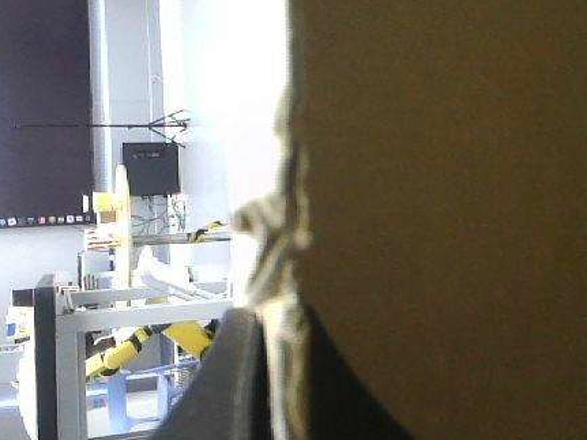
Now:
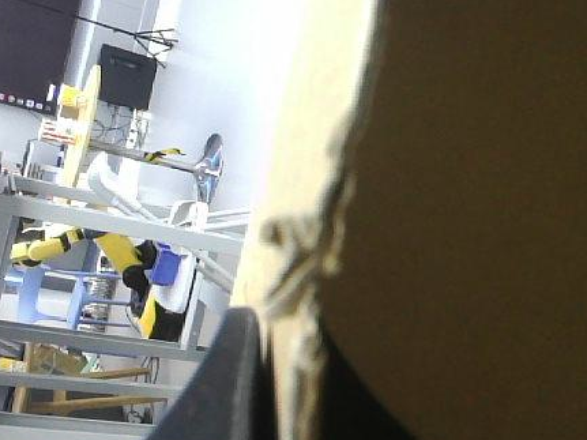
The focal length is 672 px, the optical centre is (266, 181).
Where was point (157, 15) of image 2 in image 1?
[164, 101]
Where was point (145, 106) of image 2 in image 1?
[177, 189]
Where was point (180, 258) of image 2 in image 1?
hidden
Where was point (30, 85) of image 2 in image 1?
[65, 201]
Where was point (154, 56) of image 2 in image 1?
[172, 140]
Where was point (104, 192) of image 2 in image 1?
[157, 284]
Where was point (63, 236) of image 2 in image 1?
[132, 337]
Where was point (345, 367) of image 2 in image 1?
on the gripper
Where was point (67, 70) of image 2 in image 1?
[95, 177]
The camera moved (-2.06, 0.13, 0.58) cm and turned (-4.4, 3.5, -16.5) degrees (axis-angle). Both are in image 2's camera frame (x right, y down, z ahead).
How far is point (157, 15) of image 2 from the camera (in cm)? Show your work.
Same point in image 1: (164, 101)
Lens distortion: small
Without the rotation = (164, 101) rotated by (4.4, -3.5, 16.5) degrees = (156, 15)
Disparity in x = 156 - 157 = -1 px, too small to triangulate
Depth by eye ~ 586.2 cm
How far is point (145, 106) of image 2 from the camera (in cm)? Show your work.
Same point in image 1: (177, 189)
Lens distortion: small
Without the rotation = (177, 189) rotated by (4.4, -3.5, 16.5) degrees = (144, 106)
Disparity in x = 144 - 145 = -1 px, too small to triangulate
Depth by eye ~ 580.9 cm
